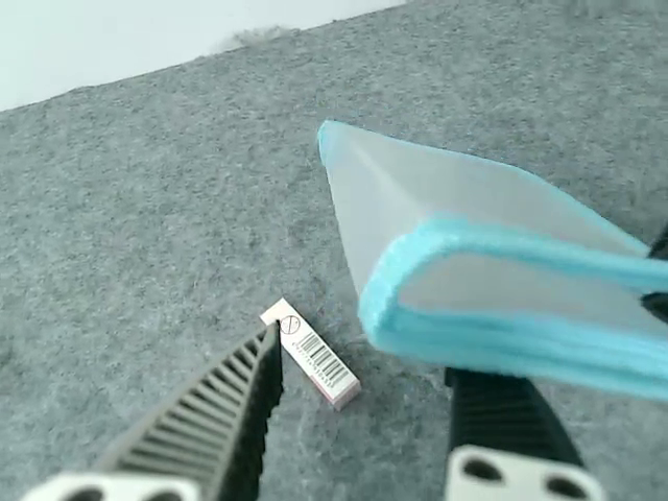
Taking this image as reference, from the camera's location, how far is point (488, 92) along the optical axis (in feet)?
1.177

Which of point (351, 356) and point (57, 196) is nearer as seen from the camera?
point (351, 356)

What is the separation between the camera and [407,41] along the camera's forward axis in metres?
0.411

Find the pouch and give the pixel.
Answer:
(459, 219)

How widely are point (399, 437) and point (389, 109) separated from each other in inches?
9.52

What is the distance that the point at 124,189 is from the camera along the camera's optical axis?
1.106 feet

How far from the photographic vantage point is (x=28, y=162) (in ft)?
1.209

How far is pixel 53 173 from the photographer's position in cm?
35.6

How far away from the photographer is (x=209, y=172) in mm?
337

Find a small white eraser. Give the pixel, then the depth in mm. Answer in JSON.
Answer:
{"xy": [311, 354], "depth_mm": 230}

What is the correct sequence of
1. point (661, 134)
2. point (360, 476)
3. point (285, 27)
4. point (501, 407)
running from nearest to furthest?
point (501, 407) → point (360, 476) → point (661, 134) → point (285, 27)

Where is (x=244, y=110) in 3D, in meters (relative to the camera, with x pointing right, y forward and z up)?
(-0.070, 0.375, 0.113)

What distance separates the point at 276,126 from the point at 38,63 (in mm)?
220

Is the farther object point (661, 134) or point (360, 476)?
point (661, 134)

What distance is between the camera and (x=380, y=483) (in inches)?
8.08

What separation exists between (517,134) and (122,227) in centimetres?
27.7

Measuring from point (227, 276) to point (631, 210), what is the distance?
0.241 m

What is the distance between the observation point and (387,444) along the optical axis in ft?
0.703

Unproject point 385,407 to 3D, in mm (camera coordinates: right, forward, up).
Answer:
(25, 224, -74)
